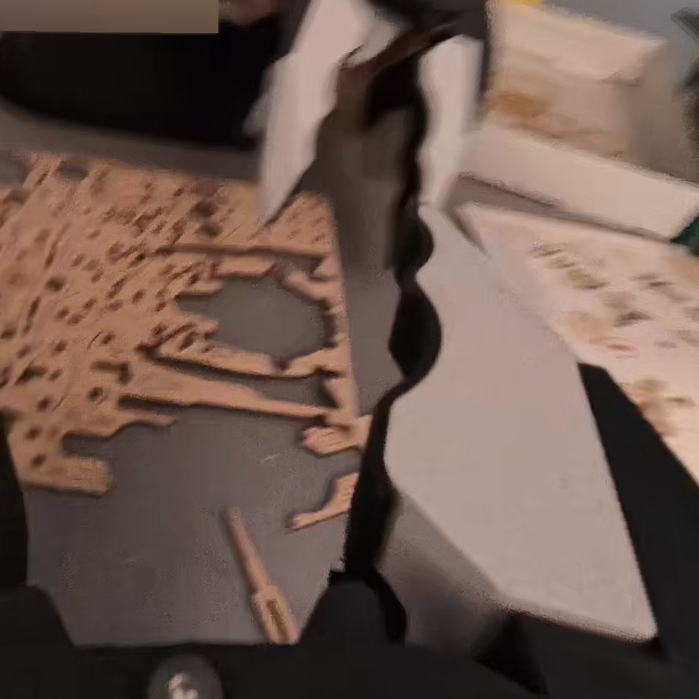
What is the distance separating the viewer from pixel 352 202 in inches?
12.94

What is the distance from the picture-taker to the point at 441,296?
0.349 feet

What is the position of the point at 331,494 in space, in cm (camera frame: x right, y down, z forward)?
(-1.0, 4.7, 23.1)

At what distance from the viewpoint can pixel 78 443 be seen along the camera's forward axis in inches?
8.16

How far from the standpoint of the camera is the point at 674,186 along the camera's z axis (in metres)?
0.355

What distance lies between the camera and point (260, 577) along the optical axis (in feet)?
0.667

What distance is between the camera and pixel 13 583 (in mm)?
76

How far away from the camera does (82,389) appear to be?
215mm

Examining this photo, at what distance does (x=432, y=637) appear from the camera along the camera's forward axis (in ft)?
0.258

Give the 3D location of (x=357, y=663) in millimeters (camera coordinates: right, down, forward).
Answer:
(-1, 25, 58)

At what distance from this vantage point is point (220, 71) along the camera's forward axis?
33.6cm
